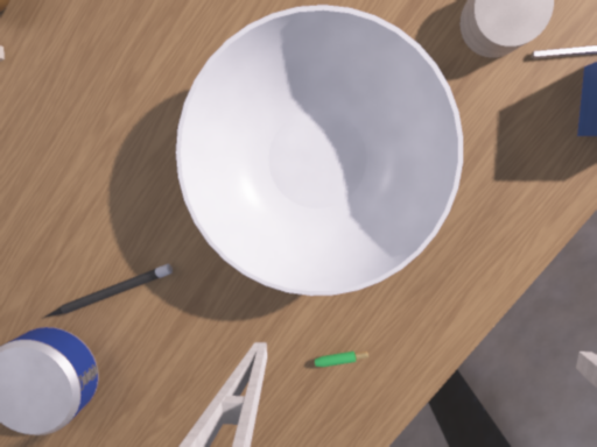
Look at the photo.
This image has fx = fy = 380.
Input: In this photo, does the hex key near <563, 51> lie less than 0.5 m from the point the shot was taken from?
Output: Yes.
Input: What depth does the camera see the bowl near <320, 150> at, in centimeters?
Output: 30.6 cm from the camera.
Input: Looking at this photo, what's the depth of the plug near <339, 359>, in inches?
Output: 12.8 in or so.
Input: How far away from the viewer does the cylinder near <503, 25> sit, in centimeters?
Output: 26.5 cm or so.
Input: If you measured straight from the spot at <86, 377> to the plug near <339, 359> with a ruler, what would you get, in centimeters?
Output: approx 21.6 cm
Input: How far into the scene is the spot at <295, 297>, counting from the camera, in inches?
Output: About 12.9 in from the camera.
